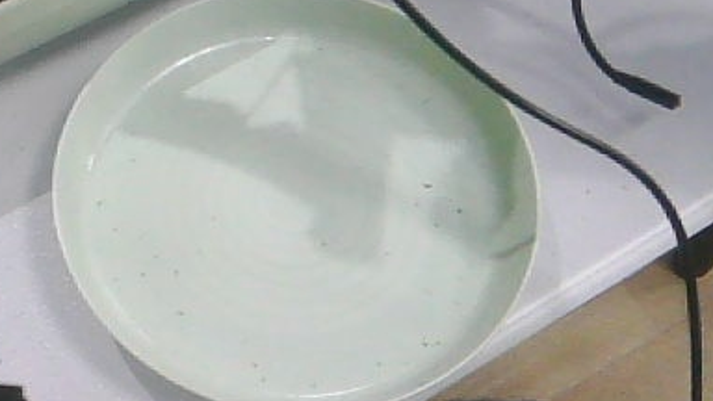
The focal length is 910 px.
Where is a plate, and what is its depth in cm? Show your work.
Pixel: (296, 203)
Edges: (115, 53), (466, 356)
Size in the image = sqrt((466 - 115)**2 + (356 - 53)**2) = 464 px
Actual size ~ 18.0 cm
Distance = focal length * actual size / size in the image = 910 * 18.0 / 464 = 35.3 cm
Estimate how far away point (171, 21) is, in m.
0.374
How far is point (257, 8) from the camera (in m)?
0.385
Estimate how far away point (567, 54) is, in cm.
40.2
